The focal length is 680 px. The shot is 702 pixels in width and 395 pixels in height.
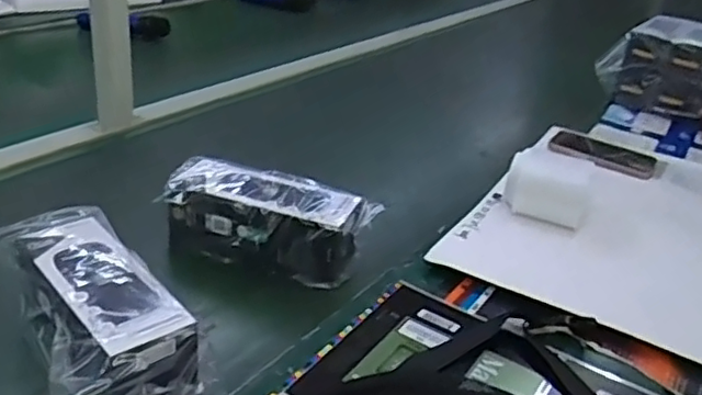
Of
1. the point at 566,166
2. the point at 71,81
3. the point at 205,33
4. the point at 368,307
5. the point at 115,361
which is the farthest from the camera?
the point at 205,33

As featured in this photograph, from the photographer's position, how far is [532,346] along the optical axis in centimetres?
65.0

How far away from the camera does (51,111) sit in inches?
62.30

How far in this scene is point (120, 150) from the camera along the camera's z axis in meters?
1.055

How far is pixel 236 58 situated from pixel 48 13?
0.608m

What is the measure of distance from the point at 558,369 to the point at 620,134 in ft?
2.366

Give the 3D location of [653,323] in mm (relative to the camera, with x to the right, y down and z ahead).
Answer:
(437, 182, 989)

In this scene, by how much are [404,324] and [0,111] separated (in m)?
1.238

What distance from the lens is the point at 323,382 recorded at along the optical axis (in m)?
0.596

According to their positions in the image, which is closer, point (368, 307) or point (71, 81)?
point (368, 307)

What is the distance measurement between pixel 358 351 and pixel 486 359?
0.119 meters

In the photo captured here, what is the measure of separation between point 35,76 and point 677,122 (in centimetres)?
137.0

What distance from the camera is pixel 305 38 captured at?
2.051 m

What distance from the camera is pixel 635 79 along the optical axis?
136.1 cm

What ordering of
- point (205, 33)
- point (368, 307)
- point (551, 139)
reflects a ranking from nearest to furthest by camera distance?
point (368, 307) < point (551, 139) < point (205, 33)

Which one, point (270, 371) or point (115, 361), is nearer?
point (115, 361)

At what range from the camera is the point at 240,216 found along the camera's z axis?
28.37 inches

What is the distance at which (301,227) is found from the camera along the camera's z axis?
71.7cm

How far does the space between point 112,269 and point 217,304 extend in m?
0.225

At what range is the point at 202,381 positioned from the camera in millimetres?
543

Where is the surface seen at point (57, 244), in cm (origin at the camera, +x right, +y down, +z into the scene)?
(-26.5, 4.2, 61.6)

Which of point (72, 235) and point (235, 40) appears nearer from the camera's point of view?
point (72, 235)

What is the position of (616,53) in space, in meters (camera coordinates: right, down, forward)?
(0.526, -0.285, 1.351)
